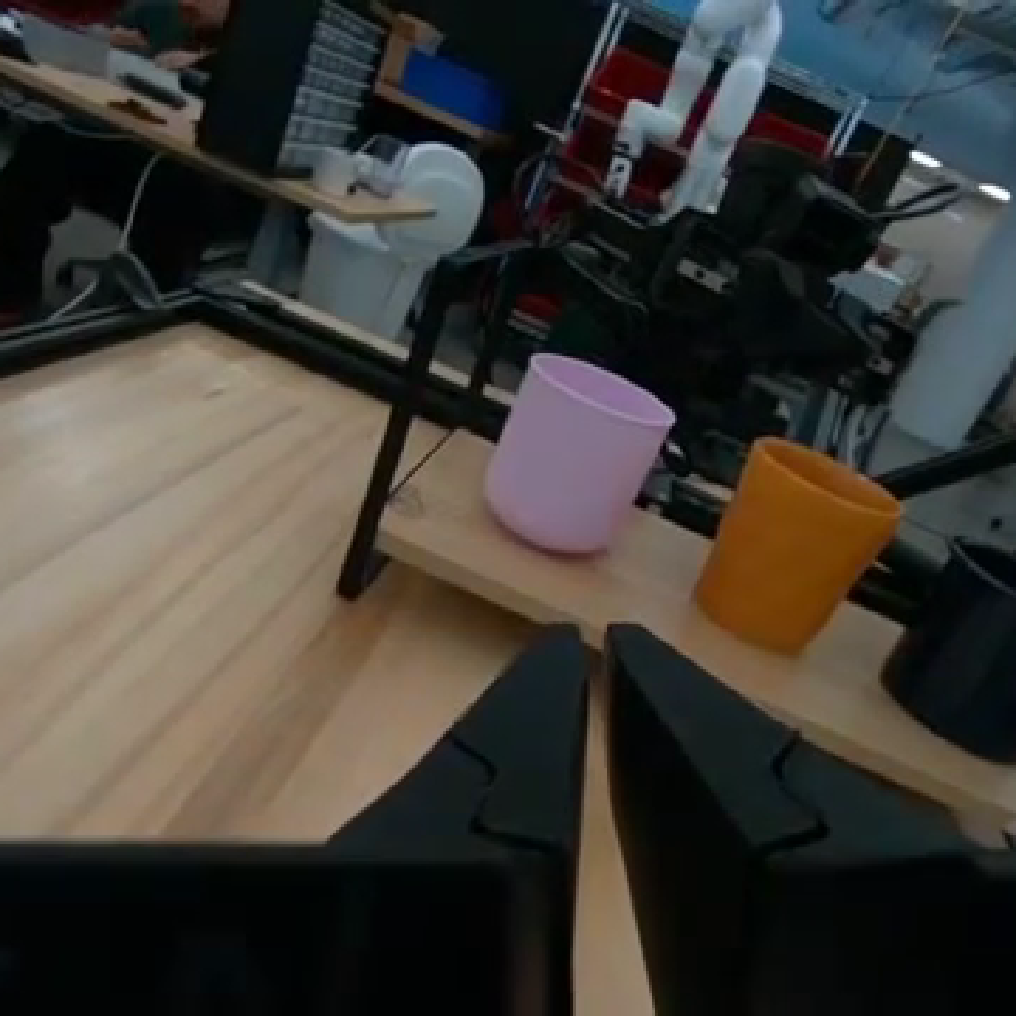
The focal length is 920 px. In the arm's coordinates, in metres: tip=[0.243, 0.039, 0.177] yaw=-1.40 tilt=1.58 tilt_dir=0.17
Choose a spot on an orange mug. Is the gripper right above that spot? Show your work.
Orange mug: at (808, 526)
Spot straight below the gripper: below the image
Offset right in the image ≈ 0.171 m
Offset up in the image ≈ 0.355 m
Image right, in the arm's axes = (cos(yaw), sin(yaw)) = (cos(-1.40), sin(-1.40)) = (0.170, -0.985)
Image up, in the arm's axes = (-sin(yaw), cos(yaw)) = (0.985, 0.170)
Move = offset right × image right + offset up × image up = 0.171 × (0.170, -0.985) + 0.355 × (0.985, 0.170) = (0.379, -0.108) m
New position = tip + move = (0.243, 0.039) + (0.379, -0.108) = (0.622, -0.069) m
Distance to move = √(0.379² + (-0.108)²) = 0.394 m
Lined up (within 0.02 m)? 0.394 ≥ 0.02, so no
